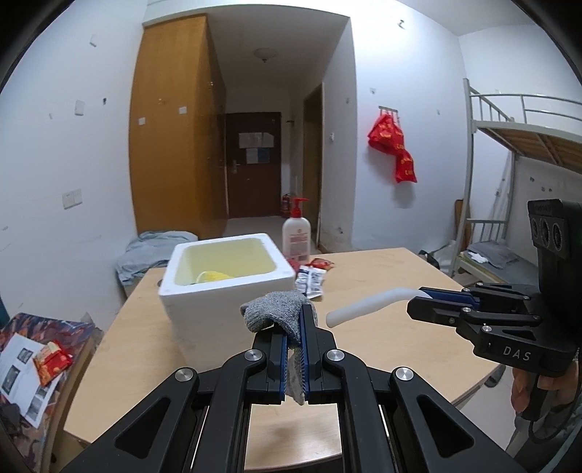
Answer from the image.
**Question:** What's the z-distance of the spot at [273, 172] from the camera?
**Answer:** Maybe 4.05 m.

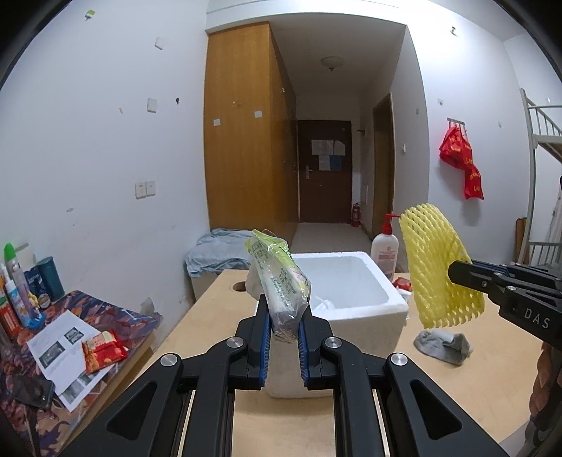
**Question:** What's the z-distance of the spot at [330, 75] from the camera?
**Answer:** Maybe 2.46 m.

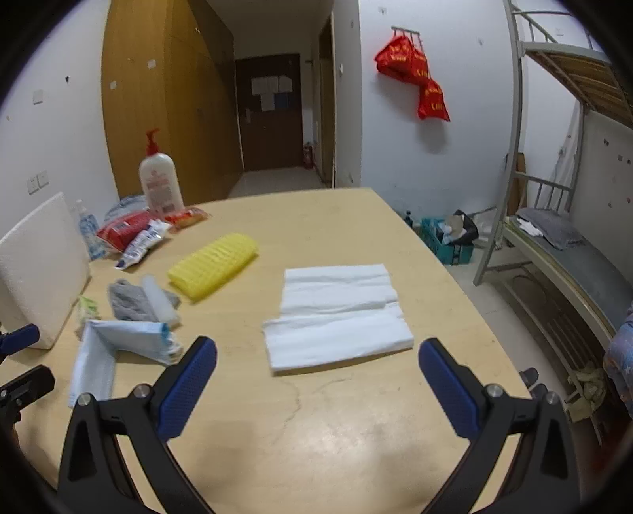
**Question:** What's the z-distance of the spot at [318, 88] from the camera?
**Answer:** Maybe 2.42 m.

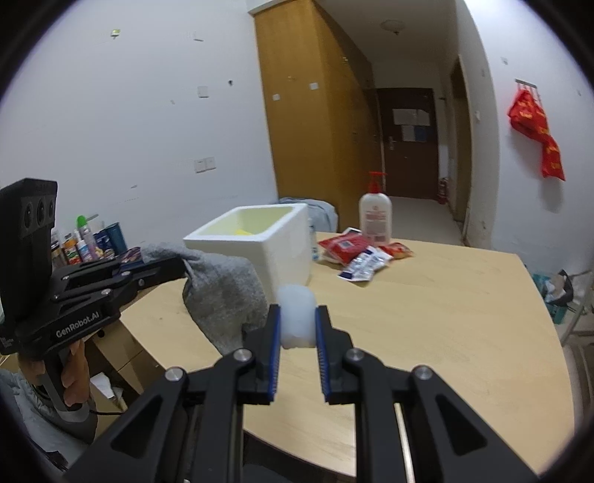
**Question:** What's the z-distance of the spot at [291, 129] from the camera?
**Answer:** Maybe 1.72 m.

